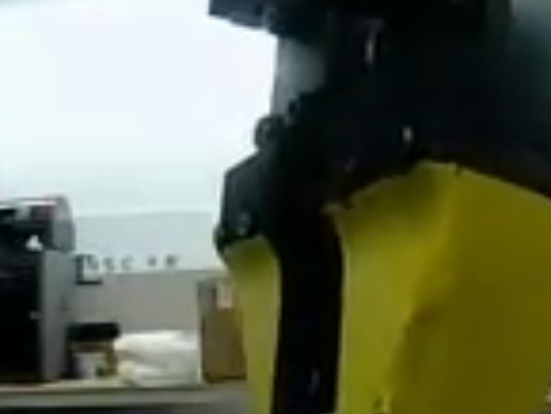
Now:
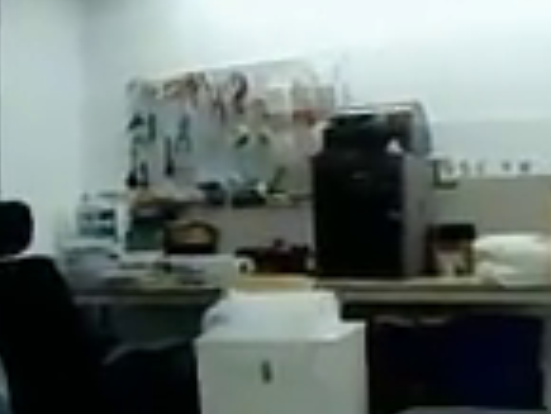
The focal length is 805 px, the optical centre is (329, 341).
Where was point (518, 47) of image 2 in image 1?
[167, 138]
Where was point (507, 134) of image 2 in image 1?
[154, 228]
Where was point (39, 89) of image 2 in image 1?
out of view
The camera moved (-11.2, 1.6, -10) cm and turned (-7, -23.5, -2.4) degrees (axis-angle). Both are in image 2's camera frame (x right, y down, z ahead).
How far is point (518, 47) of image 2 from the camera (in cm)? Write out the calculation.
In image 1: (167, 138)
Lens distortion: too large to triangulate
Depth ≈ 306.2 cm
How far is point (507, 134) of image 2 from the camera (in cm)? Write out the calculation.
In image 1: (154, 228)
Lens distortion: too large to triangulate
Depth ≈ 311.9 cm
